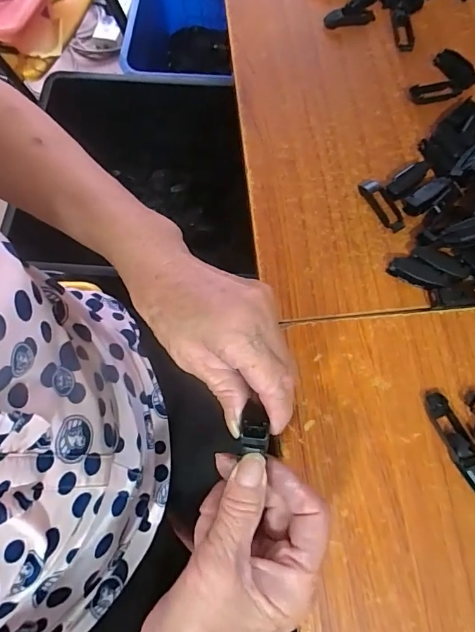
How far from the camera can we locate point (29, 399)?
0.868ft

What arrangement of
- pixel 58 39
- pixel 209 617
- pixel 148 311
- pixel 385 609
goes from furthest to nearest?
1. pixel 58 39
2. pixel 385 609
3. pixel 148 311
4. pixel 209 617

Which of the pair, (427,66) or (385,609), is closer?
(385,609)

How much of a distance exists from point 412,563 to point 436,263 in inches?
9.07

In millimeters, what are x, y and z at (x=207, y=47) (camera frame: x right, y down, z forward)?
(-82, -741, 1104)

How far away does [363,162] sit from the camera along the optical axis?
0.401 m

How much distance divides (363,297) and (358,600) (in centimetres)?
22.1

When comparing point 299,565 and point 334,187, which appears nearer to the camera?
point 299,565

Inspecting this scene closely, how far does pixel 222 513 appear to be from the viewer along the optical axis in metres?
0.227

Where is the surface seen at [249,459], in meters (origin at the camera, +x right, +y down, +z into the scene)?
(0.007, 0.077, 0.238)

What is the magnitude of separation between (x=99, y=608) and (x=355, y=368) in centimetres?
30.7

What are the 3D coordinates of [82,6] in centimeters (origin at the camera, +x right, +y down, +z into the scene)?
(-34.2, -68.7, 88.3)

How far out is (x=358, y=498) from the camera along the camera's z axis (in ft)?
1.059

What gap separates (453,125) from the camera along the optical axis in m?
0.395

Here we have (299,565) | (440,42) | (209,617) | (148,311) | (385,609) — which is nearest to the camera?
(209,617)

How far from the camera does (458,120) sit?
1.298 ft

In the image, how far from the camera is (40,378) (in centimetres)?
27.5

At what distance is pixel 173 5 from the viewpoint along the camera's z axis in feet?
3.433

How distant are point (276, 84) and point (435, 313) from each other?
284 mm

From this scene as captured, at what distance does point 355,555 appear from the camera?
12.44 inches

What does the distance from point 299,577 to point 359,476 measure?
12.2cm

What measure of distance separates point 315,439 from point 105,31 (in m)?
1.380

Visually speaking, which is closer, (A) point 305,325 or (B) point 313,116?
(A) point 305,325
